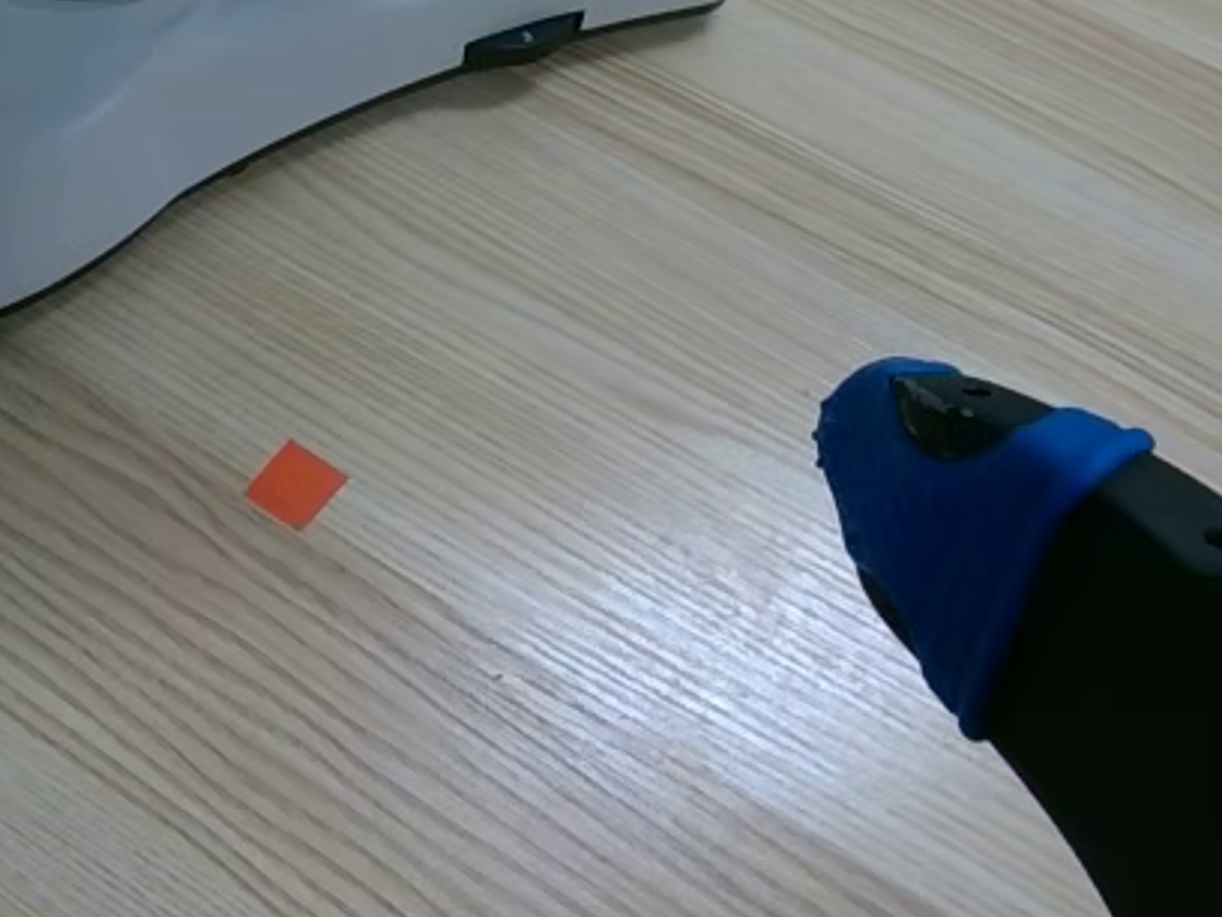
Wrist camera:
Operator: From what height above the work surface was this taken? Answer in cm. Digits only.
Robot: 28.0
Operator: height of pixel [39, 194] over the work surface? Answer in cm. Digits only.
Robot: 4.6
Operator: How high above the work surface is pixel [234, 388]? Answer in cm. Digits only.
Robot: 0.0
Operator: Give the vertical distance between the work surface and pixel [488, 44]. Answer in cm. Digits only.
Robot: 2.4
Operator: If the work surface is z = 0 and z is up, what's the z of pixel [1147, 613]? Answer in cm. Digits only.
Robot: 21.0
